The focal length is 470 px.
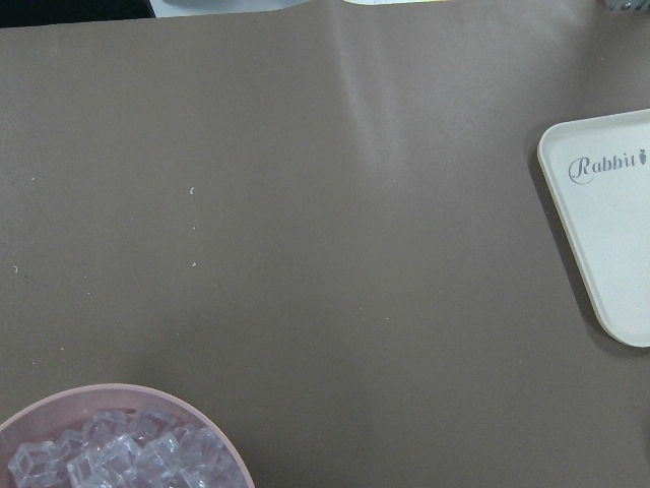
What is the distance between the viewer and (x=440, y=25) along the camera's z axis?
509mm

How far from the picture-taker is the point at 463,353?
0.41 meters

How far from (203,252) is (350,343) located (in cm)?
15.3

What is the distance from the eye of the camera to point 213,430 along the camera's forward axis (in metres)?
0.29

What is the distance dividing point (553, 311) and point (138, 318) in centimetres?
36.2

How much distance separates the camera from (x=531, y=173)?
18.10 inches

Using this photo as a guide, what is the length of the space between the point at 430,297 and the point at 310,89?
23.8 cm

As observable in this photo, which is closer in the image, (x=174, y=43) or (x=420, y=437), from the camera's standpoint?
(x=420, y=437)

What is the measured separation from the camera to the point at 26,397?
0.38m

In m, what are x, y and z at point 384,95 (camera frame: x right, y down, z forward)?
(0.060, -0.154, 0.480)

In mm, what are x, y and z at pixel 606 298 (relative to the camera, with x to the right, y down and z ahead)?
(253, 47, 425)

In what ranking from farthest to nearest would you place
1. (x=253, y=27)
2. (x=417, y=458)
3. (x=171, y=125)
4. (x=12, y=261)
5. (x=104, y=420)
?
1. (x=253, y=27)
2. (x=171, y=125)
3. (x=12, y=261)
4. (x=417, y=458)
5. (x=104, y=420)

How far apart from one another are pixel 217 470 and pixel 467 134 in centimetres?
37.0

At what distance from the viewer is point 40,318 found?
39.9 cm

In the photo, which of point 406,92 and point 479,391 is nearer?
point 479,391

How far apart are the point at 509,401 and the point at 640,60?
394 mm

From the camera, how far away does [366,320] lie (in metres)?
0.41

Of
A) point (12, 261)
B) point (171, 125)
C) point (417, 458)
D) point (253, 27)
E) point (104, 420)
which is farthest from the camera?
point (253, 27)

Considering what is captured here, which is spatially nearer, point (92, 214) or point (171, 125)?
point (92, 214)

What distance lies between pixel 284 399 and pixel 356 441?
0.07 meters

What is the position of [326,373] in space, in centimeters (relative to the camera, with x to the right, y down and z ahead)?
(0.1, 10.6, 39.6)

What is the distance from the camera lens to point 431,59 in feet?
1.62

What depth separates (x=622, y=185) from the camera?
18.07 inches
